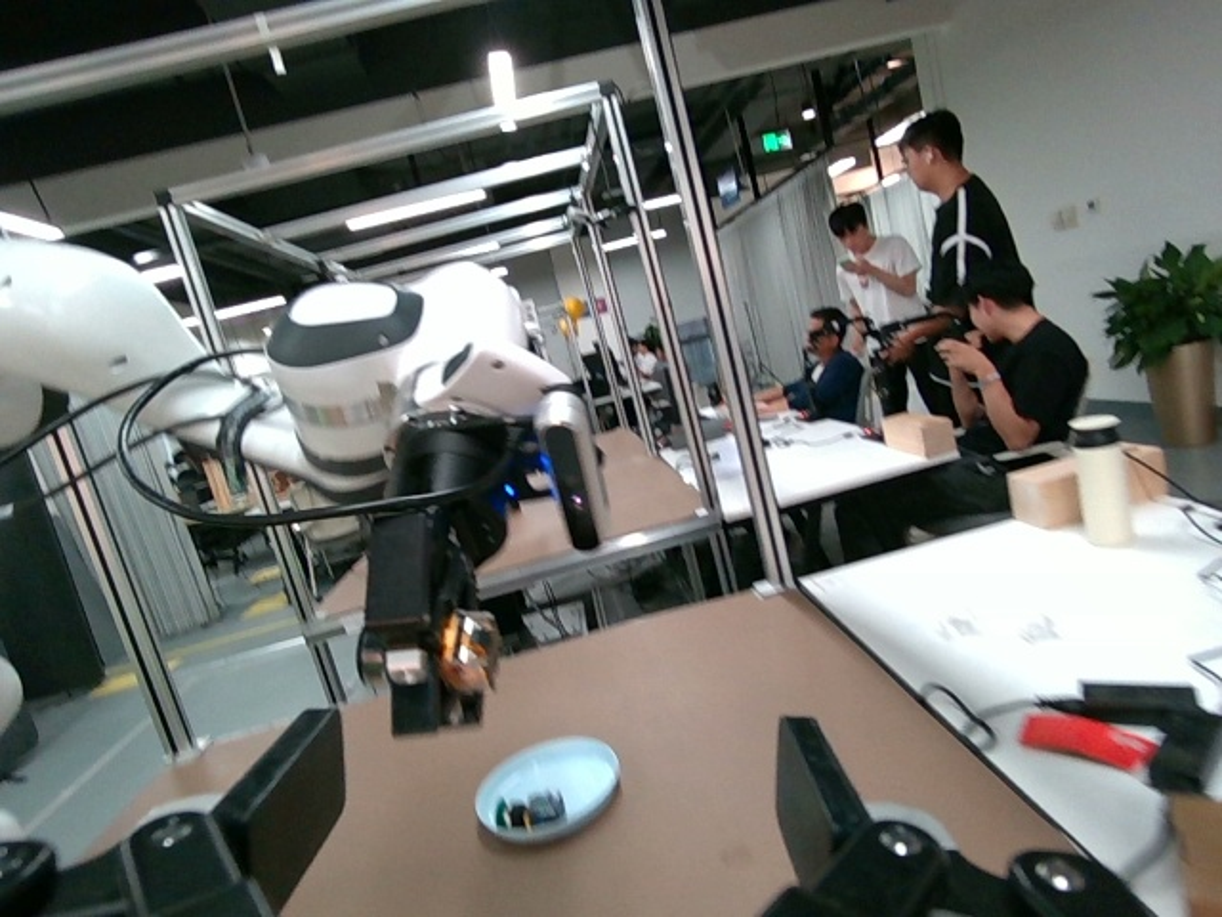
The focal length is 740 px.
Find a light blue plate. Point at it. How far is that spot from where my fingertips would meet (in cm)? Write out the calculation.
Where the fingertips would meet: at (567, 730), depth ≈ 16.4 cm
Light blue plate: at (579, 768), depth ≈ 95.9 cm
Forward = object depth - fingertip depth = 95.9 - 16.4 = 79.5 cm
Right of the fingertips ≈ -3.6 cm
Down from the fingertips ≈ 34.1 cm
Total distance = sqrt(forward^2 + right^2 + down^2) = sqrt(79.5^2 + (-3.6)^2 + 34.1^2) = 86.6 cm
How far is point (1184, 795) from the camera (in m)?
0.658
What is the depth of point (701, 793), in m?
0.865
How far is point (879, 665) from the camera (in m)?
1.052
